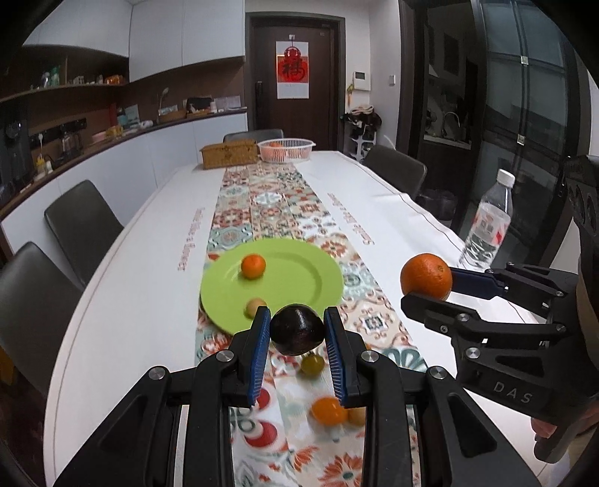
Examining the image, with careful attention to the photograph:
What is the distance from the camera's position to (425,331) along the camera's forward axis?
283 millimetres

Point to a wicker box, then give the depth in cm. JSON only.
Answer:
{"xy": [229, 153], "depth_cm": 92.2}

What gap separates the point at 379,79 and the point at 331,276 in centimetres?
227.6

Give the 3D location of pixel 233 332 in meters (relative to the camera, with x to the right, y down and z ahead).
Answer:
(-0.080, 0.098, 0.272)

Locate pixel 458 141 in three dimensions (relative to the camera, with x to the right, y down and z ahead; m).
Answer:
(1.889, -1.320, 1.963)

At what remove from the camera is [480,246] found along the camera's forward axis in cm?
29.6

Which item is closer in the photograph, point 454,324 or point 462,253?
point 454,324

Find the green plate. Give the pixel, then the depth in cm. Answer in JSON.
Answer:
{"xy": [296, 285], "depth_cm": 36.0}

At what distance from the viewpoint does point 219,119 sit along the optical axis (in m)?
1.59

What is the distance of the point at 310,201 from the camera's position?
625mm

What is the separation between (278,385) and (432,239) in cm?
45.7

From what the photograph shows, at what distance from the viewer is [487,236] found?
0.28 m

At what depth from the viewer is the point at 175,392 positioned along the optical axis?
0.06m

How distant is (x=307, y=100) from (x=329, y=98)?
24.8 centimetres

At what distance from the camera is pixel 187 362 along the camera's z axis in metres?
0.25

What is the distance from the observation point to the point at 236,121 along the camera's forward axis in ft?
5.39

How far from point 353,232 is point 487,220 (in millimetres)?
285

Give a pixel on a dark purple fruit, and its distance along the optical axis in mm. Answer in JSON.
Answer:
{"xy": [297, 330], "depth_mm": 105}

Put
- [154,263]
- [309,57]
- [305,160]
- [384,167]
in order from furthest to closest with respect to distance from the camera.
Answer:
[309,57], [305,160], [384,167], [154,263]

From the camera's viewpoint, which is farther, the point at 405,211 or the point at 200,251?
the point at 405,211
